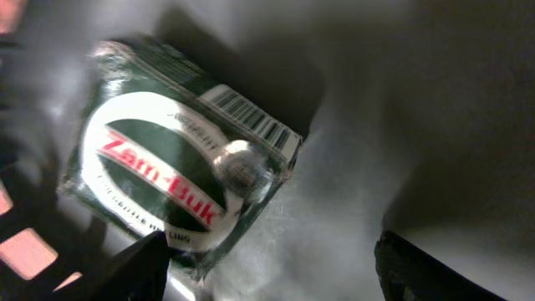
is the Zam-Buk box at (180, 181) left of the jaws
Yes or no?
Yes

